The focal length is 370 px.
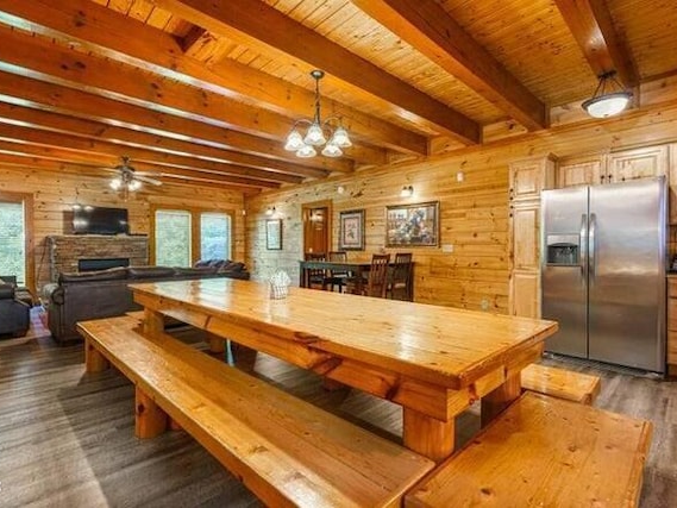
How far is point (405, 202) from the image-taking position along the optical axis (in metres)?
5.96

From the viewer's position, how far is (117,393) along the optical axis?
276cm

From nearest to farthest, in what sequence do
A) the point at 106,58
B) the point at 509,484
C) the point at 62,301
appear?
the point at 509,484, the point at 106,58, the point at 62,301

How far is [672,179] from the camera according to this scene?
3536 millimetres

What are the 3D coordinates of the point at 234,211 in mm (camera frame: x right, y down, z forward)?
(-2673, -1103, 9530)

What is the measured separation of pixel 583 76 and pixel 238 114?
3.48 meters

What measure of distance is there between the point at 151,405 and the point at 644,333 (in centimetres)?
394

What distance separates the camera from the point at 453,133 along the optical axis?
14.8 feet

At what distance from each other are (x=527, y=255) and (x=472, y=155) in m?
1.65

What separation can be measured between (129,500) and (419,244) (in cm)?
482

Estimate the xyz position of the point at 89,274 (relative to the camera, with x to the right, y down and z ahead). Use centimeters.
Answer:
(-287, 23, 421)

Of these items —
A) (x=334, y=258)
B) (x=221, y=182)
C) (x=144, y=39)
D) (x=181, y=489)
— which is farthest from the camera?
(x=221, y=182)

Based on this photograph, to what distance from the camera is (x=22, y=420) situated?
232 centimetres

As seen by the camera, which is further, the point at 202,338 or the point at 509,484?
the point at 202,338

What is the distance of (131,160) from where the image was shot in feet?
19.6

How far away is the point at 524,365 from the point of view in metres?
1.61

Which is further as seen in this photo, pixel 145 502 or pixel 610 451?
pixel 145 502

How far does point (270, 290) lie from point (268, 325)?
35.1 inches

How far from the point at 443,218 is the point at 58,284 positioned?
4.93 meters

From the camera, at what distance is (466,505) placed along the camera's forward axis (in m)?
1.07

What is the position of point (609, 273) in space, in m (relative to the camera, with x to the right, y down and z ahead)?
(2.47, 0.17, 3.52)

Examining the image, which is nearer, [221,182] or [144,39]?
[144,39]

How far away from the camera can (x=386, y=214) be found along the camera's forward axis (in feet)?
20.5
